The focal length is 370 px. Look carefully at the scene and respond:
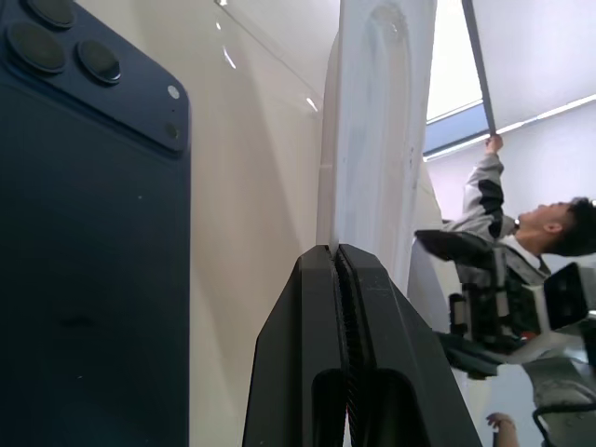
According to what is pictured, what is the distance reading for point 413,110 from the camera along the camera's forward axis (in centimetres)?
15.7

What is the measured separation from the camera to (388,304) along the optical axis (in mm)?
68

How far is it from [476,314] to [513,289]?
3.5 centimetres

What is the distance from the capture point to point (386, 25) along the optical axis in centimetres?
13.8

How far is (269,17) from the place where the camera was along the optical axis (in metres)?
0.30

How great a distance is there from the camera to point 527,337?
263 mm

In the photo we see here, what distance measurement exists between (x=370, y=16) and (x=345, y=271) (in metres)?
0.10

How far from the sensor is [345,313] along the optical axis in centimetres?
7.2

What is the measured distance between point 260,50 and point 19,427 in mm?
262

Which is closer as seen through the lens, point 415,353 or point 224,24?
point 415,353

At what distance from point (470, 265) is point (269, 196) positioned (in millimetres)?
182

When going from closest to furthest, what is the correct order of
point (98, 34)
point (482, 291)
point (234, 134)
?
point (98, 34), point (234, 134), point (482, 291)

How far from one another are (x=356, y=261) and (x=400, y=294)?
0.043ft

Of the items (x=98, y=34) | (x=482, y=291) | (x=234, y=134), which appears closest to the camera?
(x=98, y=34)

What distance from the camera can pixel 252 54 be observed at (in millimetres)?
260

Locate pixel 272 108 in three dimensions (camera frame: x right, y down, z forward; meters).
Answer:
(-0.018, -0.083, 0.261)

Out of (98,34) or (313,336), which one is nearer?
(313,336)

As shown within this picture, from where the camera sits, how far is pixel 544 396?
31.6cm

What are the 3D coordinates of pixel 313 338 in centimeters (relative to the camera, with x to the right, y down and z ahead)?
(0.3, 1.9, 6.2)

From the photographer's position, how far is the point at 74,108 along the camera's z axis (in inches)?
4.61

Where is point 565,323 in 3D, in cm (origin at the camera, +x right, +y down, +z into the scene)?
(17.9, 6.6, 24.1)

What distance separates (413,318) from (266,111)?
0.21 m

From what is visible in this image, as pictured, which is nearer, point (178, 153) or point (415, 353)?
point (415, 353)
